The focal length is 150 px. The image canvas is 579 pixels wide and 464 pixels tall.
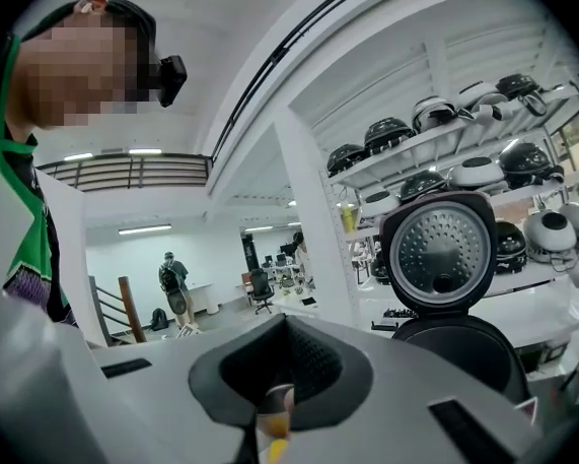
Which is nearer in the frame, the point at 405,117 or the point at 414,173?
the point at 414,173

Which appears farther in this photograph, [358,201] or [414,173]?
[358,201]

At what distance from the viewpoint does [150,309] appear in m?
2.507

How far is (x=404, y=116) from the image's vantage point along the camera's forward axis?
5.348ft

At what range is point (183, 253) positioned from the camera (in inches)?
131.23

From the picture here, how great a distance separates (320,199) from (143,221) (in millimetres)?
4011

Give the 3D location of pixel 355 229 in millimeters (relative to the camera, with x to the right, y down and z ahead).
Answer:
(463, -17, 1033)

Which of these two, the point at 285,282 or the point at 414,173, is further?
the point at 285,282

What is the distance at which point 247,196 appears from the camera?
3.567 m

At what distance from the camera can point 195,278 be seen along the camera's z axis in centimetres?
338.1

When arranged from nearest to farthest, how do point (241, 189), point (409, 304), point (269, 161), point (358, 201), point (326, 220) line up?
1. point (409, 304)
2. point (326, 220)
3. point (358, 201)
4. point (269, 161)
5. point (241, 189)

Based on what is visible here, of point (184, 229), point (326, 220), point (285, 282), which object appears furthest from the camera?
point (285, 282)

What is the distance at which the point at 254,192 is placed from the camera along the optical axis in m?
3.439

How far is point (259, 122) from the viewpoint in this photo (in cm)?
143.9

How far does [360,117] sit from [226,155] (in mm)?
1899

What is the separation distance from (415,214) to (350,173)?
78.5 centimetres

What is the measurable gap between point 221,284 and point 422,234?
14.321ft

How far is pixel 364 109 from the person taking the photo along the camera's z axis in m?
1.544

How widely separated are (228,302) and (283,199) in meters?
3.268

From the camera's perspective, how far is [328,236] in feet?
3.487

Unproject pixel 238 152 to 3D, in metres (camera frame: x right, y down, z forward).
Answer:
(-0.652, -1.036, 1.827)

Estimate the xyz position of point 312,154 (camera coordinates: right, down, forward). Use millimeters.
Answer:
(191, -629, 1177)

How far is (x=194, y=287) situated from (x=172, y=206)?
1.913m
